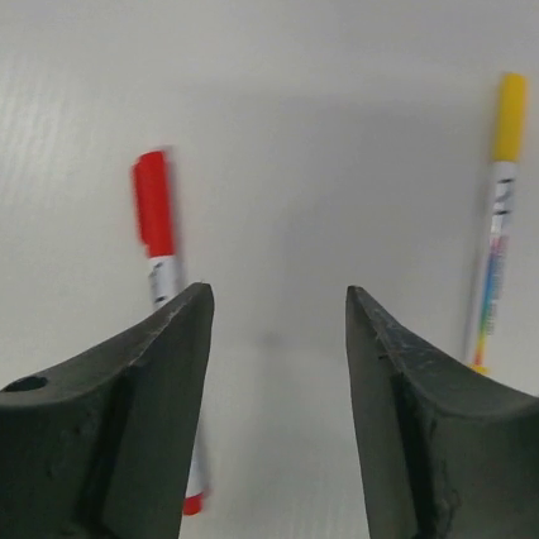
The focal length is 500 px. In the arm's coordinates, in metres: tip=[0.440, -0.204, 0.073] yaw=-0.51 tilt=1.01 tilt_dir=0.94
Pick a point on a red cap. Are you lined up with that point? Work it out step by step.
Red cap: pixel (152, 185)
Where the gripper would land, going straight down: (277, 302)
Gap right in the image: about -0.052 m
Gap up in the image: about 0.046 m
Image right, in the arm's axes = (cos(yaw), sin(yaw)) = (cos(-0.51), sin(-0.51)) = (0.873, -0.488)
Image up, in the arm's axes = (-sin(yaw), cos(yaw)) = (0.488, 0.873)
Move = gap right * image right + gap up * image up = -0.052 * (0.873, -0.488) + 0.046 * (0.488, 0.873) = (-0.023, 0.066) m
Target = tip + move = (0.440, -0.204) + (-0.023, 0.066) = (0.417, -0.138) m
Distance to move = sqrt((-0.023)^2 + 0.066^2) = 0.070 m
Lined up (within 0.02 m)? 0.070 >= 0.02, so no
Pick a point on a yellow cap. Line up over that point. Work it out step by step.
Yellow cap: pixel (515, 84)
Where the gripper would land, going straight down: (277, 302)
Gap right in the image: about 0.108 m
Gap up in the image: about 0.099 m
Image right, in the arm's axes = (cos(yaw), sin(yaw)) = (cos(-0.51), sin(-0.51)) = (0.873, -0.488)
Image up, in the arm's axes = (-sin(yaw), cos(yaw)) = (0.488, 0.873)
Move = gap right * image right + gap up * image up = 0.108 * (0.873, -0.488) + 0.099 * (0.488, 0.873) = (0.143, 0.034) m
Target = tip + move = (0.440, -0.204) + (0.143, 0.034) = (0.583, -0.170) m
Distance to move = sqrt(0.143^2 + 0.034^2) = 0.147 m
Lined up to begin with (within 0.02 m)? 0.147 >= 0.02, so no
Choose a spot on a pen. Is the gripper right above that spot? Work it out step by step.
Pen: pixel (492, 251)
Where the gripper would land, going straight down: (277, 302)
Gap right in the image: about 0.096 m
Gap up in the image: about 0.023 m
Image right, in the arm's axes = (cos(yaw), sin(yaw)) = (cos(-0.51), sin(-0.51)) = (0.873, -0.488)
Image up, in the arm's axes = (-sin(yaw), cos(yaw)) = (0.488, 0.873)
Move = gap right * image right + gap up * image up = 0.096 * (0.873, -0.488) + 0.023 * (0.488, 0.873) = (0.095, -0.027) m
Target = tip + move = (0.440, -0.204) + (0.095, -0.027) = (0.535, -0.231) m
Distance to move = sqrt(0.095^2 + (-0.027)^2) = 0.099 m
Lined up (within 0.02 m)? 0.099 >= 0.02, so no
